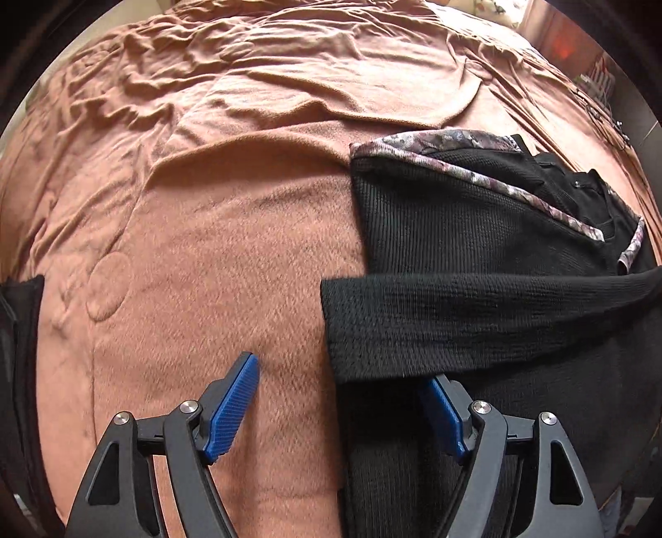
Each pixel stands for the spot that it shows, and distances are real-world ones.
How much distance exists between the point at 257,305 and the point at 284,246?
34 millimetres

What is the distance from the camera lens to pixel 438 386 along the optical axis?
8.6cm

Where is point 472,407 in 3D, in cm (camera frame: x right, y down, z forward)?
(4.8, 4.1, 7.0)

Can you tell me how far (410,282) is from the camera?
99mm

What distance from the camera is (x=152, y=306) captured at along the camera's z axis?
12.1cm

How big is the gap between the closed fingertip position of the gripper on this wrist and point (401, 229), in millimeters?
76

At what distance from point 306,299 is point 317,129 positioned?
128 mm

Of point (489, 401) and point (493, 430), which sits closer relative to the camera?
point (493, 430)

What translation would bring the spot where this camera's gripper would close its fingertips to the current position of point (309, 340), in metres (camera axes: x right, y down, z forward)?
(-0.011, -0.010, -0.012)

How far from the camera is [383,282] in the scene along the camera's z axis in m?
0.100

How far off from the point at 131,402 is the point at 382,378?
140 mm

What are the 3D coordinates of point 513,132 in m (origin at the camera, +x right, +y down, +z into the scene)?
(0.212, -0.182, 0.202)

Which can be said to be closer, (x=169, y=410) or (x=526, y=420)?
(x=526, y=420)

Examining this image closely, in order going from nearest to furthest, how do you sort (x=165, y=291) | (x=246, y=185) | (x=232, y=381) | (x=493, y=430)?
(x=493, y=430)
(x=232, y=381)
(x=165, y=291)
(x=246, y=185)

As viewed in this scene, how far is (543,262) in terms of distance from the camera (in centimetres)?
12.9

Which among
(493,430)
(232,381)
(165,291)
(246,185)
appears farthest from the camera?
(246,185)

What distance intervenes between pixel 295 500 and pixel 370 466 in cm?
4.3

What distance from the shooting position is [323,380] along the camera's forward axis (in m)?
0.113

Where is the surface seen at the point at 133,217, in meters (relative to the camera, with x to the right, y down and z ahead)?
(-0.150, -0.053, 0.143)

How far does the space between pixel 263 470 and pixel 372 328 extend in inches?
3.44

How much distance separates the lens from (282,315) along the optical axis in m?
0.122

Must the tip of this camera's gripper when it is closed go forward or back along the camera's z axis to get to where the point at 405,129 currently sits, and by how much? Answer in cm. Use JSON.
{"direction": "forward", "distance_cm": 4.4}

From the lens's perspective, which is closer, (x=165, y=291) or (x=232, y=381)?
(x=232, y=381)

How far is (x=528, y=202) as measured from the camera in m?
0.137

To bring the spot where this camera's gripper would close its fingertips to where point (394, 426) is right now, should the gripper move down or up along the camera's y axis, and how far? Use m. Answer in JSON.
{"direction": "down", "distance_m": 0.028}

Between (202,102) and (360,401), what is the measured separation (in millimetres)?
313

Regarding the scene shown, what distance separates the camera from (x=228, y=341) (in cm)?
11.7
